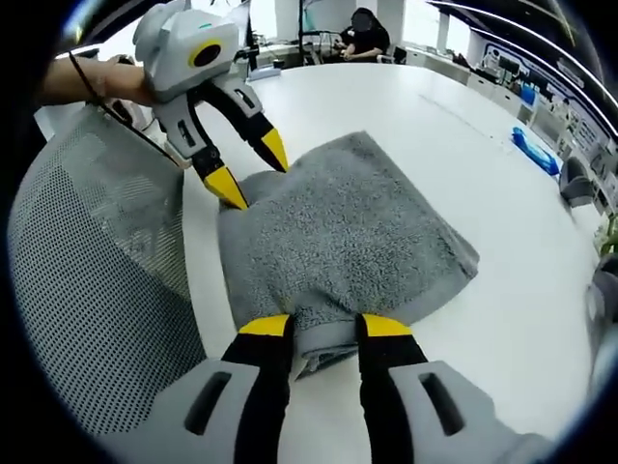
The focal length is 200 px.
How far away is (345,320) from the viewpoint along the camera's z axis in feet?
0.370

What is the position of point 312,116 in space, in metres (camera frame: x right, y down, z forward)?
(-0.014, -0.184, 0.314)

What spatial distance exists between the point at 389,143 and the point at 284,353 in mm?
275

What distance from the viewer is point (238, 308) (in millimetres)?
132

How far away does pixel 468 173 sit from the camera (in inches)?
8.89

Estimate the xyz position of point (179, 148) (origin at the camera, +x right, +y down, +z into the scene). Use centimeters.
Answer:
(-11.4, -6.1, 12.7)

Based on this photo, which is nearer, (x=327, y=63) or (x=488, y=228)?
(x=488, y=228)

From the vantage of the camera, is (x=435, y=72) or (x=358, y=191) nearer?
(x=358, y=191)

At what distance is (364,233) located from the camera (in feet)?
0.468

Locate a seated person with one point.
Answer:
(362, 37)

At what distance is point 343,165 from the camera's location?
182mm

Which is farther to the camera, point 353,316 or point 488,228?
point 488,228

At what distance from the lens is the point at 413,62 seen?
2.171 metres

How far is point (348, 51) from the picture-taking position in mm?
1598

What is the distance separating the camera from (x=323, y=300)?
0.392 ft

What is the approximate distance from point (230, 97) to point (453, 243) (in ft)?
0.739

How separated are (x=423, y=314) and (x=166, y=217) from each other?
0.839 feet
